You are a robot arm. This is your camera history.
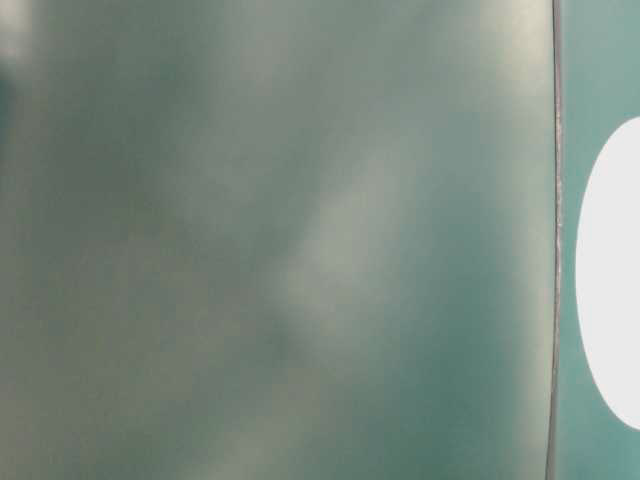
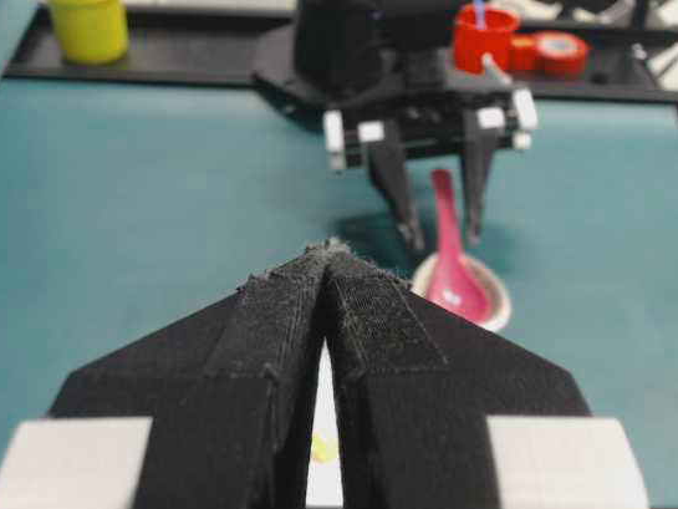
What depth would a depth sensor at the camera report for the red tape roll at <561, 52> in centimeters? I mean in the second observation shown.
About 59.3 cm.

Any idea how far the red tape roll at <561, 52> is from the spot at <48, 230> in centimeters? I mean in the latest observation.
approx 39.1 cm

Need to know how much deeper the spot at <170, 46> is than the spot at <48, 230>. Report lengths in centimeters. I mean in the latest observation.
About 20.4 cm.

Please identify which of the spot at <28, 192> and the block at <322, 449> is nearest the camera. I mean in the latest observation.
The block at <322, 449>, by the look of it.

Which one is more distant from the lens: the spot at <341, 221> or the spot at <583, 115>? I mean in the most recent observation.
The spot at <583, 115> is the more distant one.

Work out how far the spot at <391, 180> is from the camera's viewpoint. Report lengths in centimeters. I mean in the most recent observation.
The camera is 37.6 cm from the spot at <391, 180>.

